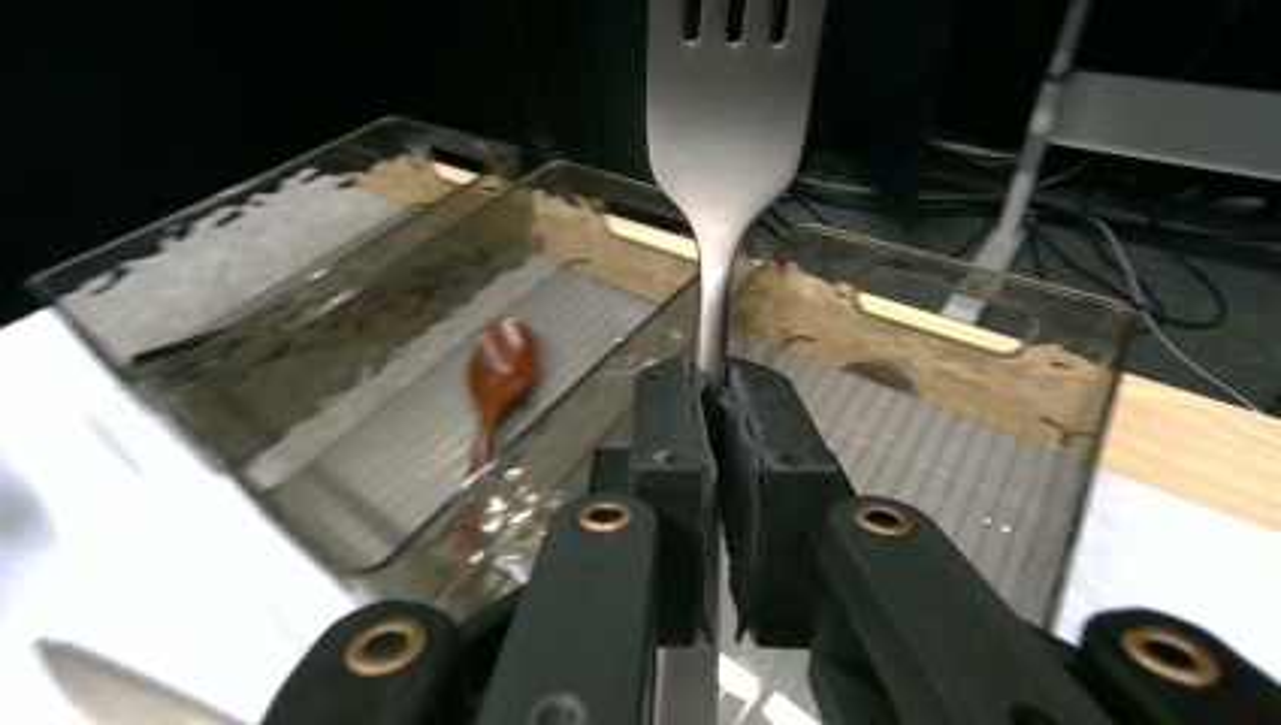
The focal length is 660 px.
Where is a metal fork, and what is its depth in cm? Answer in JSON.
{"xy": [732, 86], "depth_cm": 8.3}
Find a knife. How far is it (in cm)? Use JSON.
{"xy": [113, 693], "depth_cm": 26.9}
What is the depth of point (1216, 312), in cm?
123.5
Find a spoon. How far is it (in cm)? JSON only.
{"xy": [506, 357], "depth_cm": 37.1}
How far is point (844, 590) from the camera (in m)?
0.06
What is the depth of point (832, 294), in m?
0.35
